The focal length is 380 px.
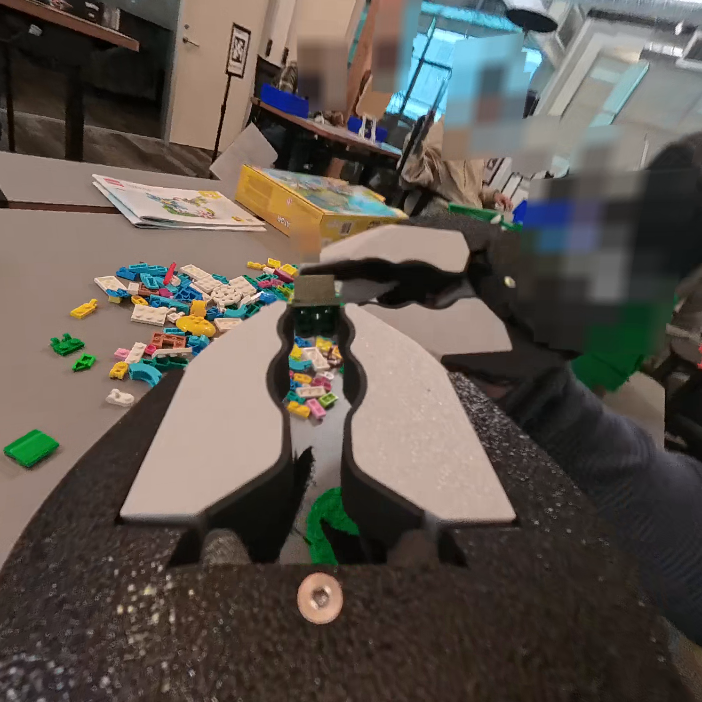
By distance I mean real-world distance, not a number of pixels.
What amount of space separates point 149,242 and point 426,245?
1.091 ft

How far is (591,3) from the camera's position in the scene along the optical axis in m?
4.365

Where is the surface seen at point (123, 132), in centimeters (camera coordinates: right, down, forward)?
(-216.7, -209.5, 332.9)

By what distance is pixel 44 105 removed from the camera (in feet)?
9.212

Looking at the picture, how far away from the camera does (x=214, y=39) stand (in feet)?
11.134

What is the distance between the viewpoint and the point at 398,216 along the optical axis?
0.688m

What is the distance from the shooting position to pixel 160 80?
3303 mm

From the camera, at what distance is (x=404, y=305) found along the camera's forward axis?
165 millimetres

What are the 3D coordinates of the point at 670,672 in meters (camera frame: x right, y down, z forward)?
(0.039, 0.039, 0.053)

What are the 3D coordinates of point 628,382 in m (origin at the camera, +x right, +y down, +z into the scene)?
(0.407, 0.043, 0.606)

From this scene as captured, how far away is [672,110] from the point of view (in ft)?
16.615

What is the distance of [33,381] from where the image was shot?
207 millimetres

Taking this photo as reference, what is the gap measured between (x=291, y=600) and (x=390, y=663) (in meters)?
0.014

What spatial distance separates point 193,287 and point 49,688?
0.327m

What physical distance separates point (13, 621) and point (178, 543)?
21mm

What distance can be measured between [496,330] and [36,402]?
24.5 centimetres

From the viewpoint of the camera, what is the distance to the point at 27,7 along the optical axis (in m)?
1.004

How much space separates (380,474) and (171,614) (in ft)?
0.126
